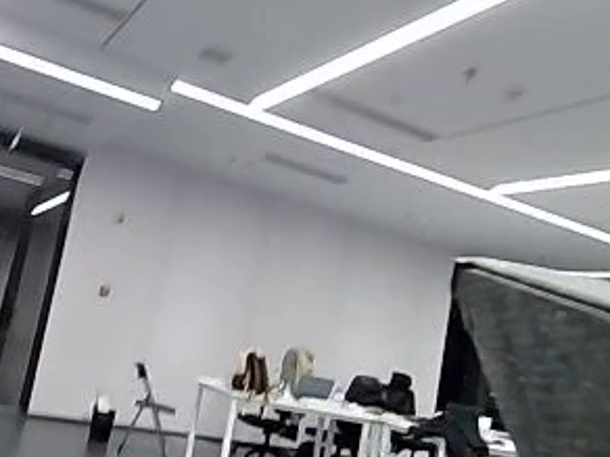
hey which is further back, pixel 594,428 or pixel 464,291
Answer in a sentence.
Pixel 464,291 sits farther back.
From the camera, how far is pixel 519,295? [cm] Tell me briefly.
8.3 cm from the camera.
Camera distance of pixel 502,357? [cm] Answer in a sentence.
Its depth is about 8.7 cm.
